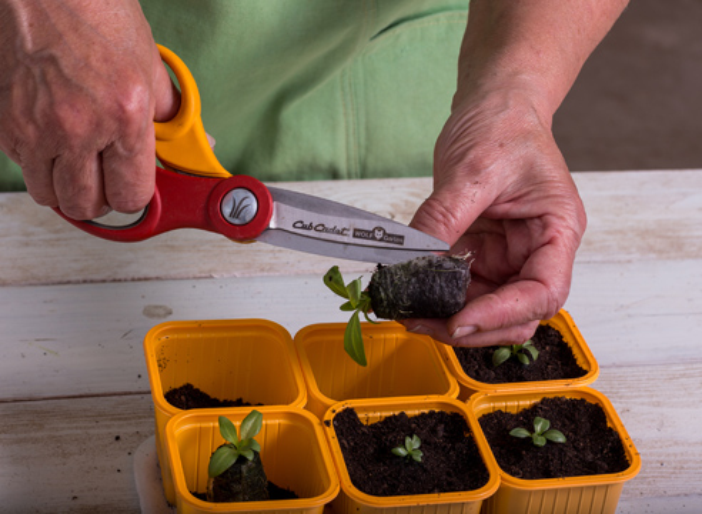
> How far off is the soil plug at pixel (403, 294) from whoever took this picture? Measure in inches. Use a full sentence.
The soil plug at pixel (403, 294) appears at a camera distance of 24.4 in.
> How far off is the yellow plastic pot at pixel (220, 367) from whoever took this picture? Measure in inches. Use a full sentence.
The yellow plastic pot at pixel (220, 367) appears at a camera distance of 26.4 in.
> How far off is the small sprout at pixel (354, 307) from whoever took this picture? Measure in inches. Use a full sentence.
The small sprout at pixel (354, 307) appears at a camera distance of 24.9 in.
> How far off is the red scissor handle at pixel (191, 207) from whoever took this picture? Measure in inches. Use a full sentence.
The red scissor handle at pixel (191, 207) appears at a camera distance of 24.6 in.
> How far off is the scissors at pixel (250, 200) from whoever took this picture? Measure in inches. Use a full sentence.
The scissors at pixel (250, 200) appears at a camera distance of 24.4 in.
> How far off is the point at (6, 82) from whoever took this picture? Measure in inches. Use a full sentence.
The point at (6, 82) appears at a camera distance of 22.4 in.
